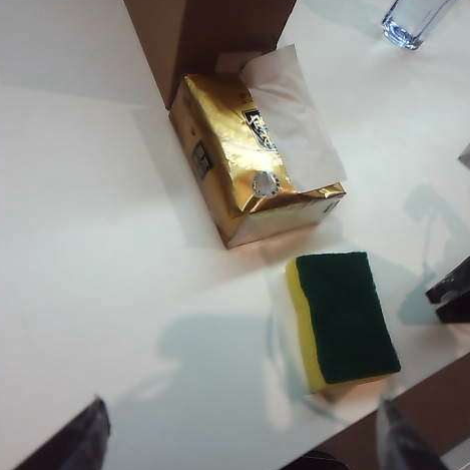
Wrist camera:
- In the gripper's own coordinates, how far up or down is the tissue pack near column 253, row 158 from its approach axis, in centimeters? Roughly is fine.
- Go 4 cm down.
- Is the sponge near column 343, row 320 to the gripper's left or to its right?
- For the sponge near column 343, row 320, it's right.
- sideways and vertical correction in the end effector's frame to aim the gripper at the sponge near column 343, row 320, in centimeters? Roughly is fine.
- The gripper should go 5 cm to the right and 15 cm down.
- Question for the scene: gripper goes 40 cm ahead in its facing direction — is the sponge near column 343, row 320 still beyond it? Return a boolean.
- false
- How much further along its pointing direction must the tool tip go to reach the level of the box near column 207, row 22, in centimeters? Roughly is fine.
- Estimated 31 cm.
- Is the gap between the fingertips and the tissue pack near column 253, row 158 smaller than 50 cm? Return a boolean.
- true
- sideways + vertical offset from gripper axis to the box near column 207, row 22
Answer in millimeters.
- In gripper coordinates, pointing the fingers straight at the box near column 207, row 22 calls for a shift of 52 mm to the left and 53 mm up.
